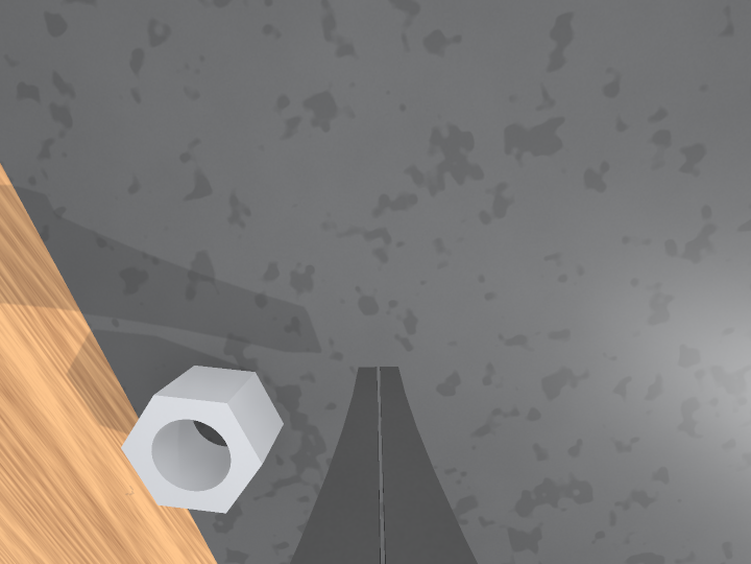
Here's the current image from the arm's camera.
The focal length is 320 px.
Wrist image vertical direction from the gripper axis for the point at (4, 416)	Down.
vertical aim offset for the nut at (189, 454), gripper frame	3.3 cm down.
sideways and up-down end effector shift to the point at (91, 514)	11.7 cm left and 7.2 cm down.
